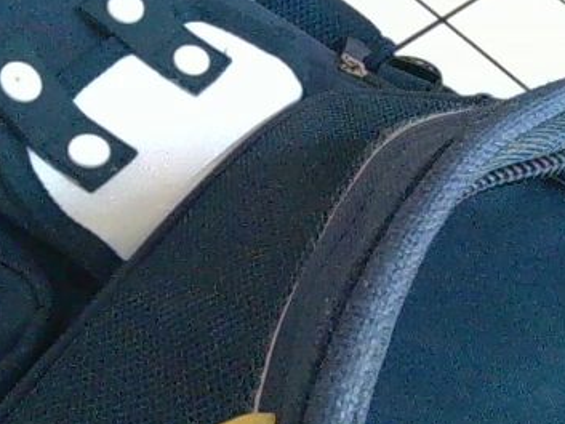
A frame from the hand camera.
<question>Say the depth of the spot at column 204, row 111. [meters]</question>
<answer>0.241 meters.</answer>
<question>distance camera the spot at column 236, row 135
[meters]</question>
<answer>0.239 meters.</answer>
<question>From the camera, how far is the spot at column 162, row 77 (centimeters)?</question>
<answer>24.4 centimeters.</answer>
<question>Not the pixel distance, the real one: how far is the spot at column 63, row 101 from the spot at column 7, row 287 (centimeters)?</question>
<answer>6.8 centimeters.</answer>
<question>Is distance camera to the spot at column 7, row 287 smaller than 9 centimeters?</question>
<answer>No.</answer>
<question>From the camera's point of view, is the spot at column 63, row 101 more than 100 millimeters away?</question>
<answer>Yes.</answer>
